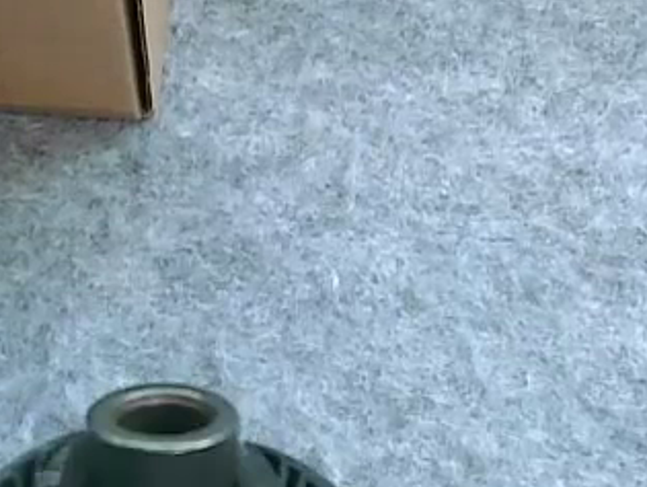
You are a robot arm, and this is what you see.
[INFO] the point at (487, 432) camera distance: 192 millimetres
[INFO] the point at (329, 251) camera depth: 207 millimetres
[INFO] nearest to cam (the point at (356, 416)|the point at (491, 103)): the point at (356, 416)
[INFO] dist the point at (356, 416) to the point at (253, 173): 61 millimetres
